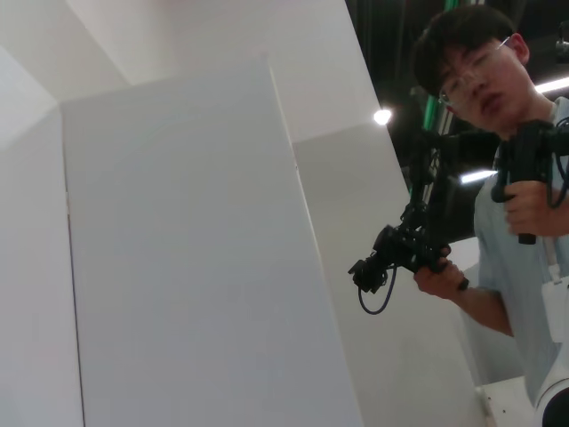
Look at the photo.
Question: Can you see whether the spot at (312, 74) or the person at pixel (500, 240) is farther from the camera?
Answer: The spot at (312, 74)

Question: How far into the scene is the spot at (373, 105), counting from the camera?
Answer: 212.0 centimetres

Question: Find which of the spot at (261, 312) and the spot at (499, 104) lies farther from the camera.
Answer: The spot at (499, 104)

